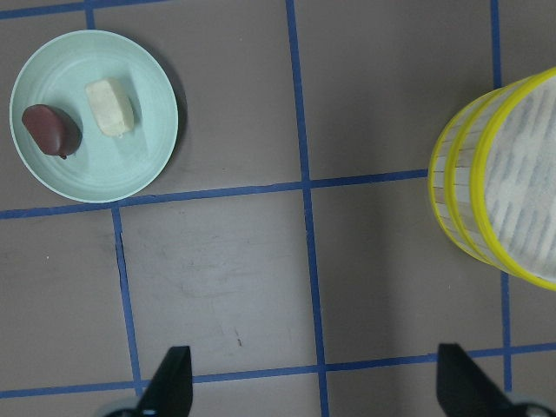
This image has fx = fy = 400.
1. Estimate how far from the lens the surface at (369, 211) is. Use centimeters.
50.3 centimeters
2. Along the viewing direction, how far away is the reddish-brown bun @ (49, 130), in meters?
0.457 meters
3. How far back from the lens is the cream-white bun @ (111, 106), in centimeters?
45.0 centimeters
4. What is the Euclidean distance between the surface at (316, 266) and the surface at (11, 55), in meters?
0.458 meters
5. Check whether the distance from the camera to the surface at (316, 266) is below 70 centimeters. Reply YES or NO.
YES
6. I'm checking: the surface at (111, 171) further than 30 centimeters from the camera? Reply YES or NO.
YES
